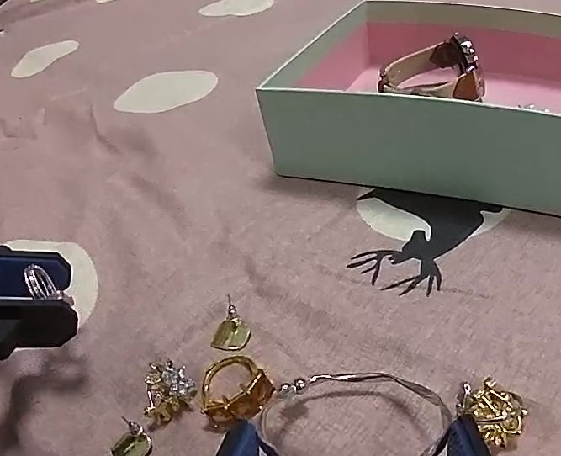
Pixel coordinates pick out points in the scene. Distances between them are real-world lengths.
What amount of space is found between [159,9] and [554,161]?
434 mm

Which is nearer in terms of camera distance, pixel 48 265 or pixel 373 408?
pixel 373 408

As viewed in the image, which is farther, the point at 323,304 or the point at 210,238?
the point at 210,238

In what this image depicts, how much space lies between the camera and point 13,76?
1.394 feet

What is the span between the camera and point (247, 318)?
0.607 ft

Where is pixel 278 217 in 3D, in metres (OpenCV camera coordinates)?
(-0.001, -0.005, 0.230)

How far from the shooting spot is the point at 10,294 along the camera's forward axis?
0.169m

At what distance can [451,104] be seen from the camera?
192mm

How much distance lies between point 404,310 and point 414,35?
22.3cm

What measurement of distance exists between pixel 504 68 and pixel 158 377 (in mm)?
281

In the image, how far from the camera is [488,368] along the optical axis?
0.487ft

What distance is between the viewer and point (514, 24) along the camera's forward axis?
0.286m

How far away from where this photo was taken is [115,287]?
20.4 centimetres

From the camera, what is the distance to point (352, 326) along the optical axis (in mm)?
173

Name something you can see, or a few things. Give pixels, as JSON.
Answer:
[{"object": "silver bangle", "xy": [357, 428]}]

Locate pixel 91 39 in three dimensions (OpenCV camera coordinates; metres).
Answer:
(-0.186, -0.184, 0.454)

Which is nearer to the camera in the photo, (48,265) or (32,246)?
(48,265)

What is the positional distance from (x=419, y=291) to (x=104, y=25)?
17.64 inches
